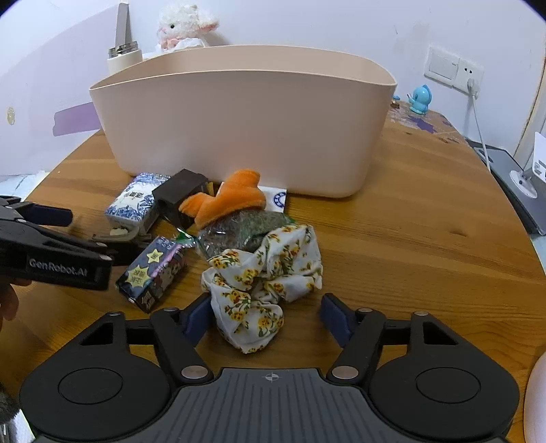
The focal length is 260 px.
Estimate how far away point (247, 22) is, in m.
0.440
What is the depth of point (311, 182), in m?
0.218
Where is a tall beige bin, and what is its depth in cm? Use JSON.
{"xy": [238, 112], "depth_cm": 17.5}
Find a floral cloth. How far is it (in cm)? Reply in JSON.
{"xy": [269, 283], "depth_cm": 15.2}
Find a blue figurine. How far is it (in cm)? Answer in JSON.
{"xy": [419, 99], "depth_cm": 43.0}
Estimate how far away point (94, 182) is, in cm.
25.9
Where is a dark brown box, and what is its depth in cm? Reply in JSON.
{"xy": [177, 199], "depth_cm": 18.6}
